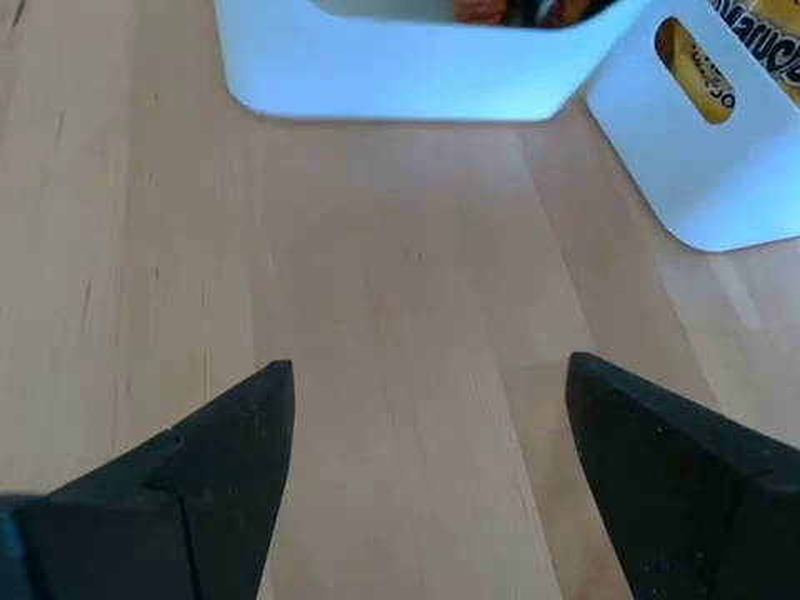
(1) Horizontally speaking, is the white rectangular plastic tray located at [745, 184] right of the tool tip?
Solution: yes
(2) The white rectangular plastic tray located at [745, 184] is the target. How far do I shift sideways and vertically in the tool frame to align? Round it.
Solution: In the gripper's frame, pointing the fingers straight at the white rectangular plastic tray located at [745, 184] calls for a shift of 15 cm to the right and 2 cm up.
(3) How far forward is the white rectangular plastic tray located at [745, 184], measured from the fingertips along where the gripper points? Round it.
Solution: In the pointing direction, the distance still to close between the jaws and the white rectangular plastic tray located at [745, 184] is 14 cm.
